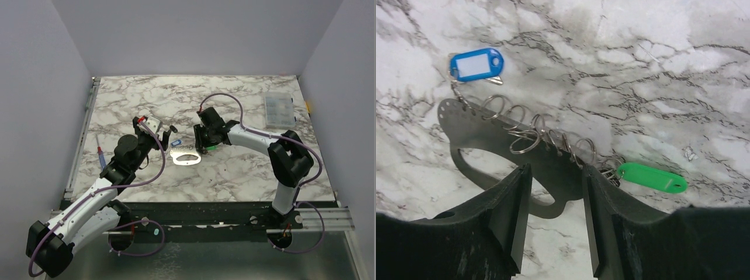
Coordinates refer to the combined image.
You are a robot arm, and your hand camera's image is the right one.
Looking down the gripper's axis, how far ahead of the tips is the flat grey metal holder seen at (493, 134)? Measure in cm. 4.9 centimetres.
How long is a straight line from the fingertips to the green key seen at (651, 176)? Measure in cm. 7.2 centimetres.
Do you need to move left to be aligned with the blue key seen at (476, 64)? Yes.
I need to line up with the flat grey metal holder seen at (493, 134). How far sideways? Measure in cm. Left: 5.5 centimetres.
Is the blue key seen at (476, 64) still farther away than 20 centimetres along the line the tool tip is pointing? No.
